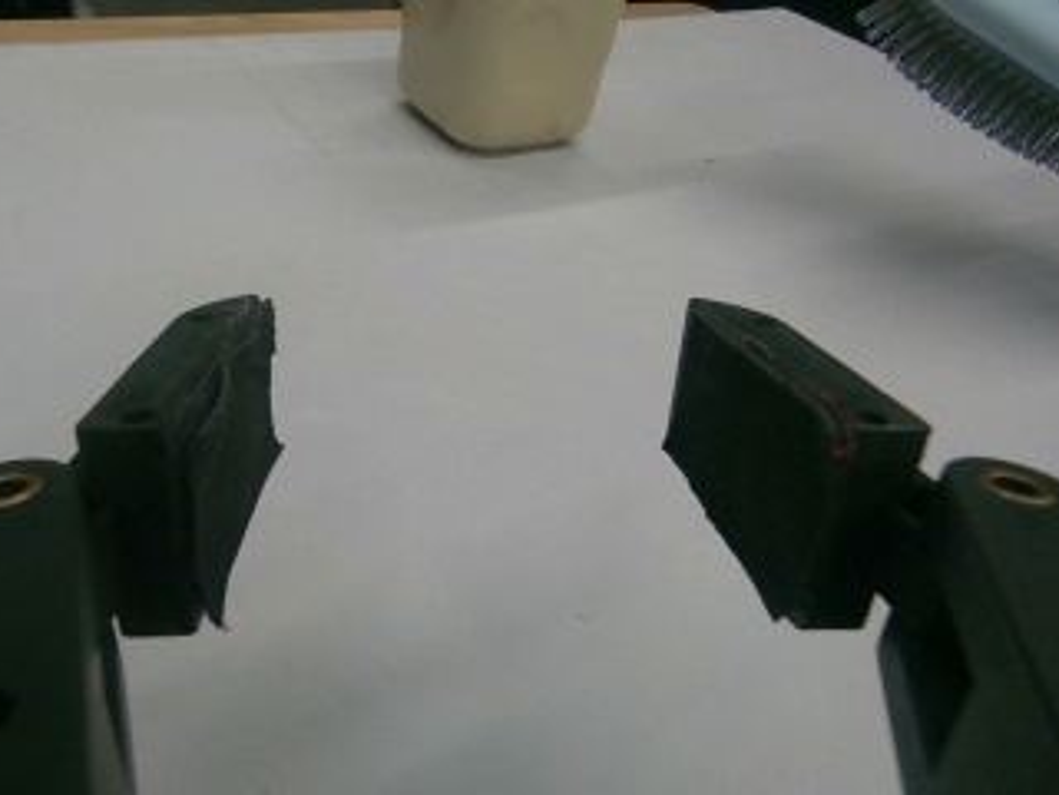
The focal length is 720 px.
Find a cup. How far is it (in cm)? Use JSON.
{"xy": [504, 64], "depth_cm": 30.7}
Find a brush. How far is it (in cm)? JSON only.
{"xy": [1011, 84], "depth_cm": 28.0}
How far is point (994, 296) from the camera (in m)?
0.315
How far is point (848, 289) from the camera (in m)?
0.300
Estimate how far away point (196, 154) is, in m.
0.303
